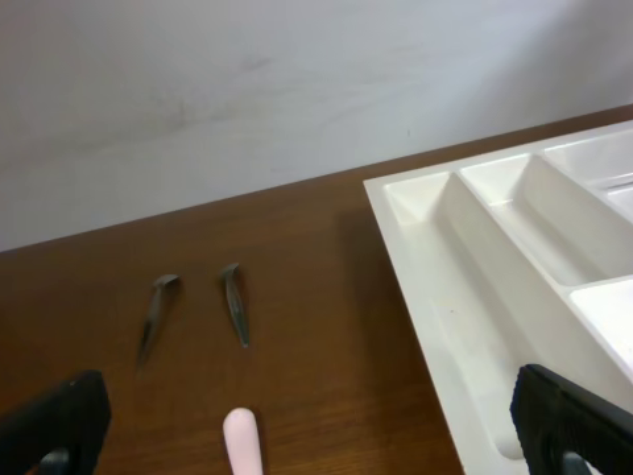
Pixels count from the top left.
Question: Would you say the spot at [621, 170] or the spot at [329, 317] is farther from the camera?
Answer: spot at [621, 170]

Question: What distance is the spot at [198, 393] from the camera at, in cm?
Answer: 32.5

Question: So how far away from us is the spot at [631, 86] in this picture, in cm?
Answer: 58.7

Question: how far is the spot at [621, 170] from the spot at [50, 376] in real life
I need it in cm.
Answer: 58.9

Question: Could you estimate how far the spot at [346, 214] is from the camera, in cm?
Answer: 50.8

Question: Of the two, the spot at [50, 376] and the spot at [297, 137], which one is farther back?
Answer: spot at [297, 137]

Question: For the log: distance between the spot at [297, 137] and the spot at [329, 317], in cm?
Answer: 30.8

